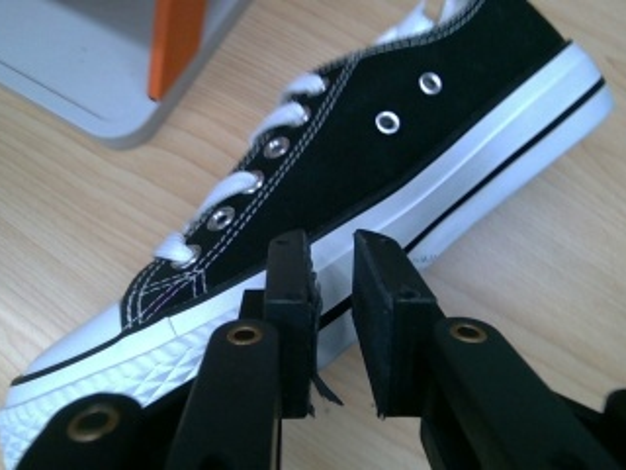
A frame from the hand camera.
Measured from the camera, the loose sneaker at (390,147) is 0.141 metres away.
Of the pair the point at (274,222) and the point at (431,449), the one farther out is the point at (274,222).
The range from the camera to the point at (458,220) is 0.150 metres.
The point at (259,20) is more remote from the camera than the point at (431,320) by 0.166 metres.
